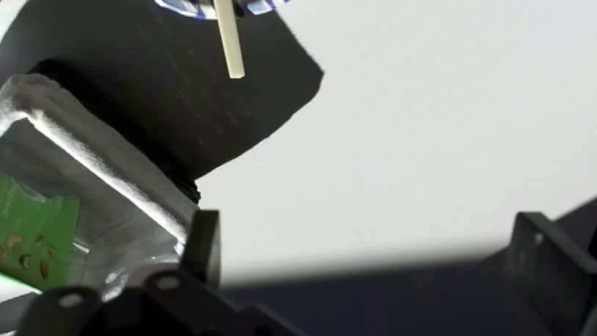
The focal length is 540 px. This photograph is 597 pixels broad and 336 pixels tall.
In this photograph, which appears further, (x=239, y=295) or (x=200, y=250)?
(x=239, y=295)

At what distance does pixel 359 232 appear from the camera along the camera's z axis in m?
0.527

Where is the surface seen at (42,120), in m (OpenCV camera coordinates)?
(-0.153, -0.029, 0.314)

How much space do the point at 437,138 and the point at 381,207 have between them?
3.39 inches

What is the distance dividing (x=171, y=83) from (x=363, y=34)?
0.482 feet

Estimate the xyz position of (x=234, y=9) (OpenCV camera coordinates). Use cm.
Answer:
(-4.1, -10.0, 34.2)

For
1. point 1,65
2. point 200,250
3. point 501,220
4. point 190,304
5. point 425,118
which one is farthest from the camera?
point 501,220

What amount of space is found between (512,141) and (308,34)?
0.668ft

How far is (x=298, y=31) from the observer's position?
38.9 cm

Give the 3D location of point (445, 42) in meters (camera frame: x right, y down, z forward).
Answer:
(0.106, -0.092, 0.405)

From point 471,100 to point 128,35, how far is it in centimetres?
26.8

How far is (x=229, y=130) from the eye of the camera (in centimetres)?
43.9

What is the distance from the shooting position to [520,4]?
392 mm

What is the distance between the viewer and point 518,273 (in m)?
0.160

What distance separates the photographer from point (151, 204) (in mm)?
374

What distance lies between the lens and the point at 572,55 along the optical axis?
421 mm

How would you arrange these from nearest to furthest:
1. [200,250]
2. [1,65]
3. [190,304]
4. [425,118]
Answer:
[190,304] → [200,250] → [1,65] → [425,118]

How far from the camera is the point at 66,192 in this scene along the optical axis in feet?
1.451

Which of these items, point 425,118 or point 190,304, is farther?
point 425,118

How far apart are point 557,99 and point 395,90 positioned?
132mm

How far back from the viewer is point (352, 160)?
46.8cm

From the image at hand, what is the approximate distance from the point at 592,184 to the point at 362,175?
0.211 meters

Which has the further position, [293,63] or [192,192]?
[192,192]
